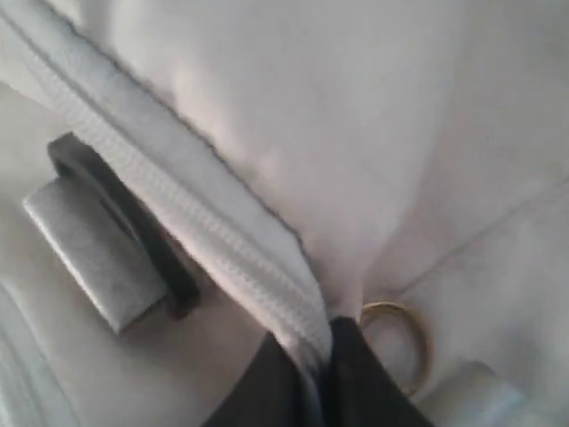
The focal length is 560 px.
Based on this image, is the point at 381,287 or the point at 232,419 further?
the point at 381,287

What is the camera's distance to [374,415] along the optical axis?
0.261 feet

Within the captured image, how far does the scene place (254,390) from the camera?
0.287 feet

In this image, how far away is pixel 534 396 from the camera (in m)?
0.17

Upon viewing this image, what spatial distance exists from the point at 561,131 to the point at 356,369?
0.13 m

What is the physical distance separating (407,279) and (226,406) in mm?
109

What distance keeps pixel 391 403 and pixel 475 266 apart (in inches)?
4.23

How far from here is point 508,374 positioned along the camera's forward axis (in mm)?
171

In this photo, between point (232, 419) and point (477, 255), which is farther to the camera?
point (477, 255)

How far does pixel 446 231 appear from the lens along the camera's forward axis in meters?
0.18

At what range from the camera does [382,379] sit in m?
0.09

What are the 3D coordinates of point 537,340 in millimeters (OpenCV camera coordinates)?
(79, 40, 173)

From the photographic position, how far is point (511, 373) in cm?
17.1

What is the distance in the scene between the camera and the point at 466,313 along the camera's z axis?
177 mm

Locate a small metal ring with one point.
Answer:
(399,336)

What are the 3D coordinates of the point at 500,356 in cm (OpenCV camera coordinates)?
(6.7, 4.4, 17.3)

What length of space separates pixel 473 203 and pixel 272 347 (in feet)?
0.35

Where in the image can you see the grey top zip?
[207,237]

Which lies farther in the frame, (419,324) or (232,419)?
(419,324)
